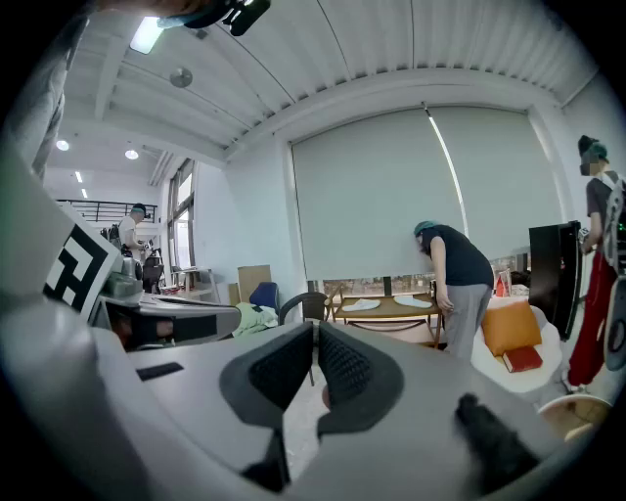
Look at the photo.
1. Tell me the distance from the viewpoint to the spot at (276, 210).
168cm
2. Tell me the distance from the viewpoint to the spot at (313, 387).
101cm
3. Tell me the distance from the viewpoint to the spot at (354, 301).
110cm
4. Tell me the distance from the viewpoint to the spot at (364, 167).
143cm
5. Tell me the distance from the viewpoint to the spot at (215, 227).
228cm
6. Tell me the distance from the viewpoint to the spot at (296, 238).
173cm
